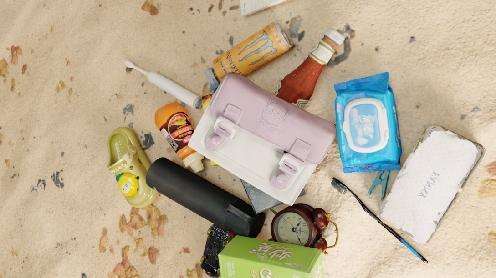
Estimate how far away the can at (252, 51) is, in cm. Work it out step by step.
Endpoints: (215, 76), (287, 31)
Physical size ≈ 15.7 cm
Size in pixels = √((287 - 215)² + (76 - 31)²) = 85 px
Focal length ≈ 420 px
Distance from the camera = focal length · physical size / size in pixels = 420 · 15.7 / 85 = 77.6 cm
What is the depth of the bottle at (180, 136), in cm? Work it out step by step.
Endpoints: (164, 105), (198, 172)
Physical size ≈ 15.2 cm
Size in pixels = √((198 - 164)² + (172 - 105)²) = 75 px
Distance from the camera = focal length · physical size / size in pixels = 420 · 15.2 / 75 = 85.1 cm
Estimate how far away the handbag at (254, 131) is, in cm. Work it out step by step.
Endpoints: (210, 100), (322, 161)
Physical size ≈ 20.7 cm
Size in pixels = √((322 - 210)² + (161 - 100)²) = 128 px
Distance from the camera = focal length · physical size / size in pixels = 420 · 20.7 / 128 = 67.9 cm
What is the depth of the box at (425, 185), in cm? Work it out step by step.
Endpoints: (459, 135), (399, 231)
Physical size ≈ 16.9 cm
Size in pixels = √((459 - 399)² + (231 - 135)²) = 113 px
Distance from the camera = focal length · physical size / size in pixels = 420 · 16.9 / 113 = 62.8 cm
